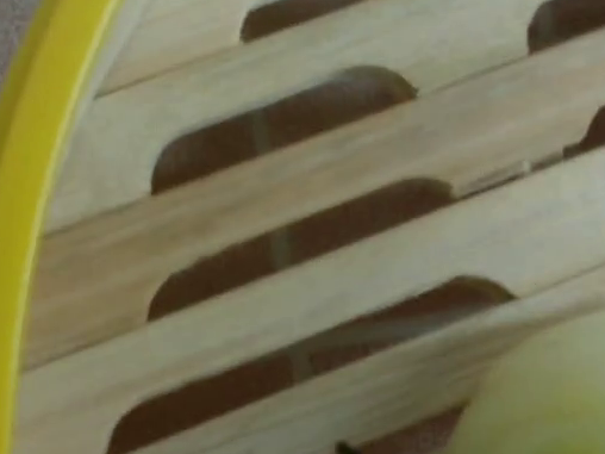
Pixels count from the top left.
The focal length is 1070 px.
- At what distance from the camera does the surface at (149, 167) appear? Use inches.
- 4.8 inches
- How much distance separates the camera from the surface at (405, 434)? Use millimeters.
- 128 millimeters
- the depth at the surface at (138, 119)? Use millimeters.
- 121 millimeters
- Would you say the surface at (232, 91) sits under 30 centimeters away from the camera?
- yes
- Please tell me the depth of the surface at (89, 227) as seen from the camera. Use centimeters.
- 11.7 centimeters
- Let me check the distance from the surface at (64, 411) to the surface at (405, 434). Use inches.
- 1.6 inches
